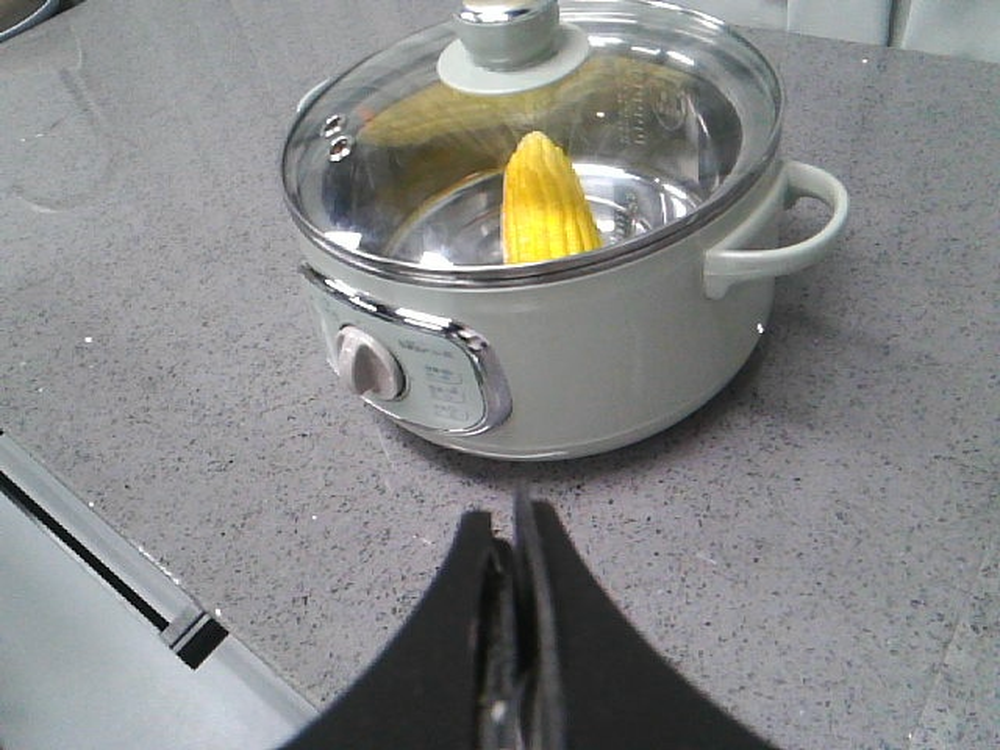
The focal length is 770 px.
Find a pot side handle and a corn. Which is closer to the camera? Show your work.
Pot side handle: at (730, 266), depth ≈ 30.6 cm
Corn: at (550, 225), depth ≈ 38.4 cm
Compare the depths: 30.6 < 38.4
Closer: pot side handle
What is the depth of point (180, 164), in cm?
68.2
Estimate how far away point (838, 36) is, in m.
0.65
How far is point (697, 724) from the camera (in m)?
0.06
